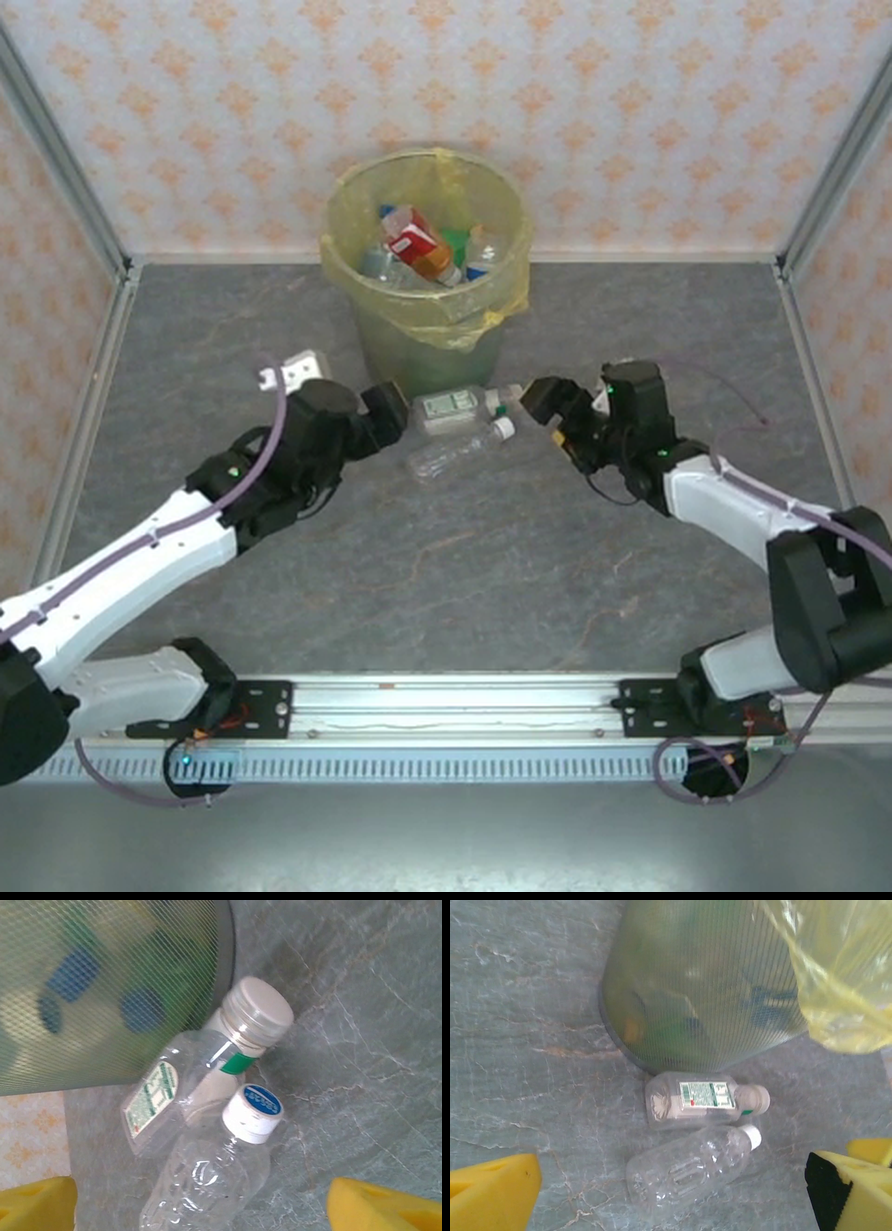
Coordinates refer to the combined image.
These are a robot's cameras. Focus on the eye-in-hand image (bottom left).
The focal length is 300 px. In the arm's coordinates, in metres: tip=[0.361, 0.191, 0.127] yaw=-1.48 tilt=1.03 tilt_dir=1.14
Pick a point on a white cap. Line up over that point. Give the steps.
White cap: pixel (251, 1118)
Spot straight below the gripper: (368, 1145)
Offset right in the picture: about -0.041 m
Offset up in the picture: about 0.014 m
Picture right, in the arm's axes = (cos(yaw), sin(yaw)) = (cos(-1.48), sin(-1.48)) = (0.091, -0.996)
Picture up, in the arm's axes = (-sin(yaw), cos(yaw)) = (0.996, 0.091)
Move = offset right * picture right + offset up * picture up = -0.041 * (0.091, -0.996) + 0.014 * (0.996, 0.091) = (0.010, 0.042) m
New position = tip + move = (0.361, 0.191) + (0.010, 0.042) = (0.371, 0.233) m
Distance to move = sqrt(0.010^2 + 0.042^2) = 0.043 m
Already lined up (within 0.02 m)? 0.043 >= 0.02, so no
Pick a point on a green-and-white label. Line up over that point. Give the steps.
Green-and-white label: pixel (153, 1097)
Spot straight below the gripper: (368, 1145)
Offset right in the picture: about -0.120 m
Offset up in the picture: about 0.022 m
Picture right, in the arm's axes = (cos(yaw), sin(yaw)) = (cos(-1.48), sin(-1.48)) = (0.091, -0.996)
Picture up, in the arm's axes = (-sin(yaw), cos(yaw)) = (0.996, 0.091)
Move = offset right * picture right + offset up * picture up = -0.120 * (0.091, -0.996) + 0.022 * (0.996, 0.091) = (0.011, 0.122) m
New position = tip + move = (0.361, 0.191) + (0.011, 0.122) = (0.372, 0.313) m
Distance to move = sqrt(0.011^2 + 0.122^2) = 0.122 m
Already lined up (within 0.02 m)? 0.122 >= 0.02, so no
